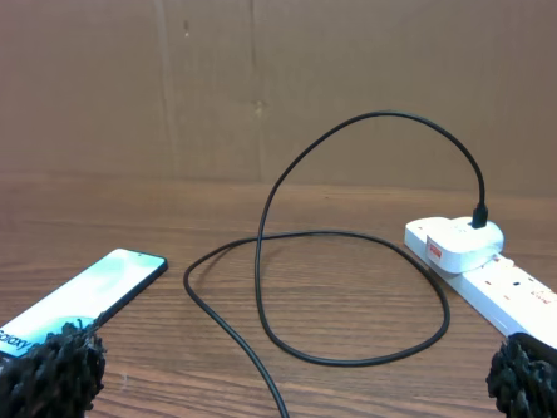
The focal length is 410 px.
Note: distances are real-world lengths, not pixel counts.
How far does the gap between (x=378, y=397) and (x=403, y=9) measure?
461mm

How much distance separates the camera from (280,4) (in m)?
0.543

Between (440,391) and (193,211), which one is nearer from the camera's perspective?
(440,391)

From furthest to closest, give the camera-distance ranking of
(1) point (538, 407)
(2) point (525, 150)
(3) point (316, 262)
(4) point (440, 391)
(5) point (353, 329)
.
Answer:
(2) point (525, 150) → (3) point (316, 262) → (5) point (353, 329) → (4) point (440, 391) → (1) point (538, 407)

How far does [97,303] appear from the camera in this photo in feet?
1.278

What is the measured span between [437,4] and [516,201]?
0.286 meters

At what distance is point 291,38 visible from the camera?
557 millimetres

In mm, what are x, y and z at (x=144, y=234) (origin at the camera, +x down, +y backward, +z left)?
(31, -521, 165)

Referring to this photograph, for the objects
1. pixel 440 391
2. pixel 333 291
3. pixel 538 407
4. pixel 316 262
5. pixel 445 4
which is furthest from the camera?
pixel 445 4

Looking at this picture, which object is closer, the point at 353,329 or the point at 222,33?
the point at 353,329

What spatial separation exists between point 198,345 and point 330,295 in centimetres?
12.9

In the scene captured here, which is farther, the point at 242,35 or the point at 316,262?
the point at 242,35

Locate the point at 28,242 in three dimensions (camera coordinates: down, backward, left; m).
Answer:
(0.041, -0.517, 0.304)

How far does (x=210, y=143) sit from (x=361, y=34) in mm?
279

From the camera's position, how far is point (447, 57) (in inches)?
20.58

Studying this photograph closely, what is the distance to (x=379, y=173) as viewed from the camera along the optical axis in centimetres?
61.0

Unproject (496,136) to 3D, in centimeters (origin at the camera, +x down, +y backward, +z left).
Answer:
(-10.2, -55.0, -30.7)

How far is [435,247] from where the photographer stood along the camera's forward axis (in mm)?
377

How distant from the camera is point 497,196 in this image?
0.565 m

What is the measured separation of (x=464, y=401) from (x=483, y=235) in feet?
0.502

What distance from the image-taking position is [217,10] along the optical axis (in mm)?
564

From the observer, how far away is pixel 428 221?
1.512 feet

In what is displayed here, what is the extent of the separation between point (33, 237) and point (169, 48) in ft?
1.037
